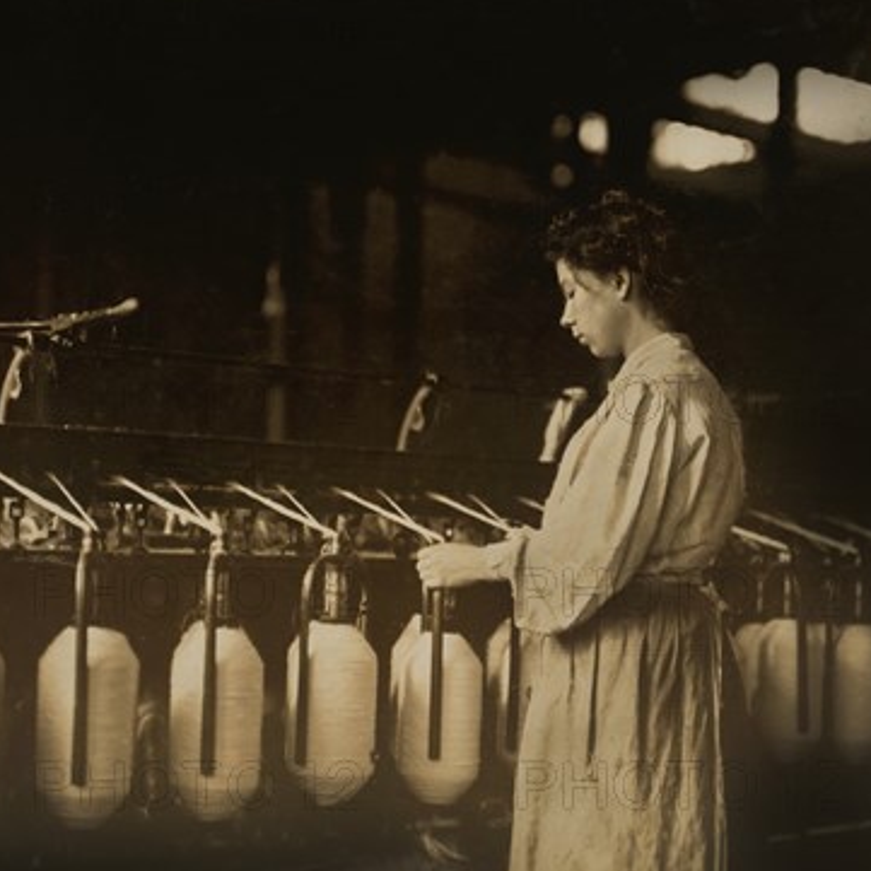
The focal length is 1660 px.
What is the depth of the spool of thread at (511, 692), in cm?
283.6
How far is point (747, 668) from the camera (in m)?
3.13
